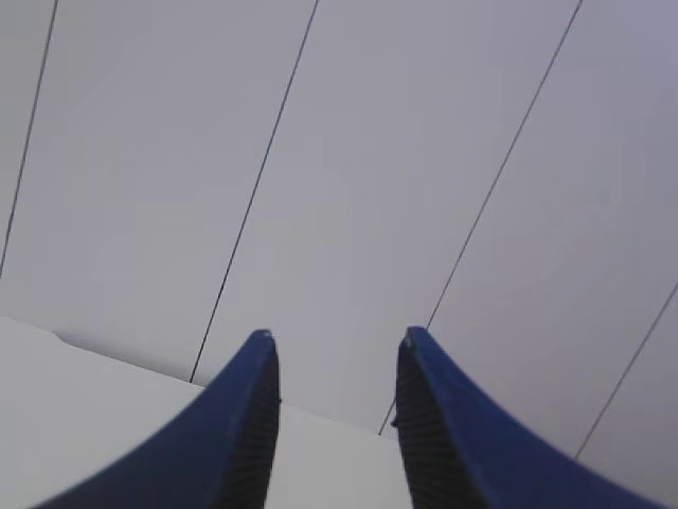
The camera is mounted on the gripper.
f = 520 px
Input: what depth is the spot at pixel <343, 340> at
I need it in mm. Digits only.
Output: 1006
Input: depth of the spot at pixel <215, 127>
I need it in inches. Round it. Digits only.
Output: 35
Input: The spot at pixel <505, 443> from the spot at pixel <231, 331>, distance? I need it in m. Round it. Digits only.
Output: 0.97
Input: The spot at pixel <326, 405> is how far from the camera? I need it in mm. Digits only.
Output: 1052
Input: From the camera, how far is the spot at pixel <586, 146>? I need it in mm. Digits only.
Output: 881
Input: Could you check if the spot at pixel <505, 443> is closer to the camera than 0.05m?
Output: no
